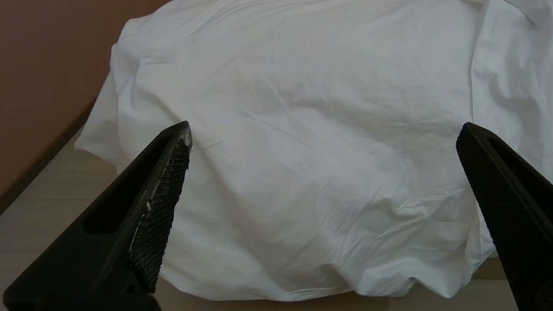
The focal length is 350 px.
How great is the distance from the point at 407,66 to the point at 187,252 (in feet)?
1.325

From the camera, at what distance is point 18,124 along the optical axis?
3.879 feet

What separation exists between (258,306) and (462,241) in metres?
0.502

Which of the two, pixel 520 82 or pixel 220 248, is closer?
pixel 520 82

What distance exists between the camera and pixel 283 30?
20.74 inches

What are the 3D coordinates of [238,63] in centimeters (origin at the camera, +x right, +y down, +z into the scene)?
(-5.3, -13.0, 49.9)

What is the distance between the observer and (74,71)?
144.4cm

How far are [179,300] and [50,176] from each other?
723 mm

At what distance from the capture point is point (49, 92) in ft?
4.311

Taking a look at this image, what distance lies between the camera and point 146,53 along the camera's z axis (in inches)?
20.02

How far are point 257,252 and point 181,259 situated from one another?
0.111m

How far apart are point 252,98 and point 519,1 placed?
0.400 metres

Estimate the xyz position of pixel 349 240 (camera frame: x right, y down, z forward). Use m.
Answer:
(0.101, 0.116, 0.481)

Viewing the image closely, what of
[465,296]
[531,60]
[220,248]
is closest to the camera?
[531,60]

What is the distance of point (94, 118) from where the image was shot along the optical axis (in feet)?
1.896

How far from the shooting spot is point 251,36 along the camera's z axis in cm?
52.9

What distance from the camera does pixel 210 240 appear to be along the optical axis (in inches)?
20.45

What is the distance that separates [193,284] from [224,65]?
323 millimetres

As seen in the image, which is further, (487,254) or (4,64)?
(4,64)

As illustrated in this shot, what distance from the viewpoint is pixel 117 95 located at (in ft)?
1.627

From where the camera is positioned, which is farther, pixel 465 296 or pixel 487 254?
pixel 465 296

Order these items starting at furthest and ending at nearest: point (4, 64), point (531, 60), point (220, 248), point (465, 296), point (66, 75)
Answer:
point (66, 75)
point (4, 64)
point (465, 296)
point (220, 248)
point (531, 60)

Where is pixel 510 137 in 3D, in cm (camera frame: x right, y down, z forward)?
(28.6, -2.2, 41.5)
